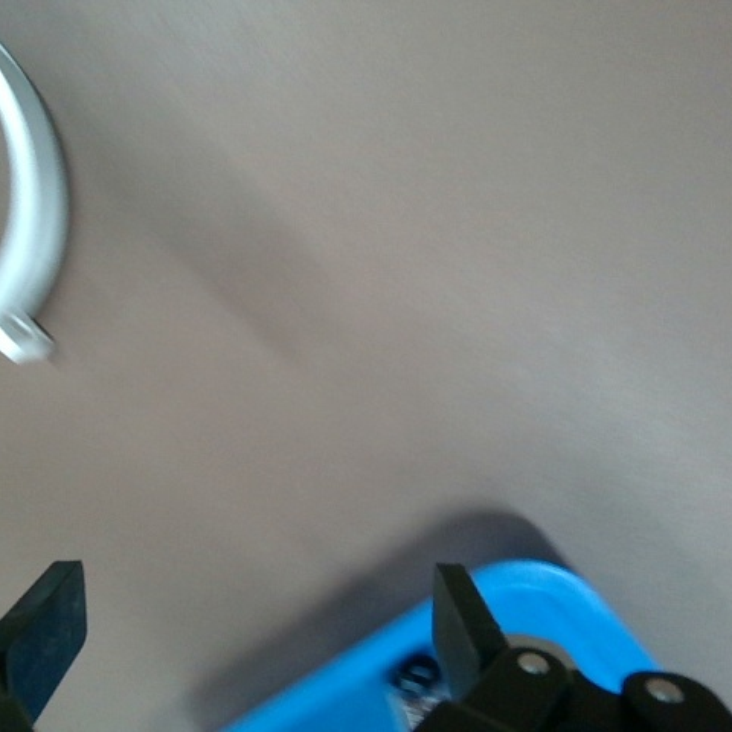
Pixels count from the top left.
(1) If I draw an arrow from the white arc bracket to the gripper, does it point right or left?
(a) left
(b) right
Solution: (b) right
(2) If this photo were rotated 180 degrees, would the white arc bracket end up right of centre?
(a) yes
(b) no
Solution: (a) yes
